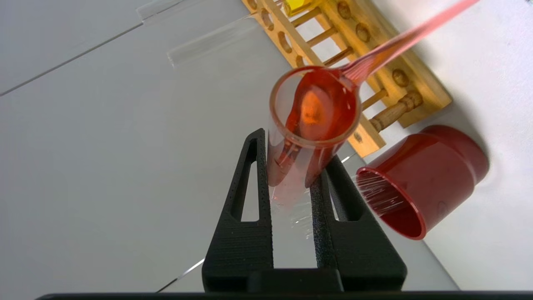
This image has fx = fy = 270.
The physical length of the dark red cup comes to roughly 11.2 centimeters.
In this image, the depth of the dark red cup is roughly 23.0 centimeters.
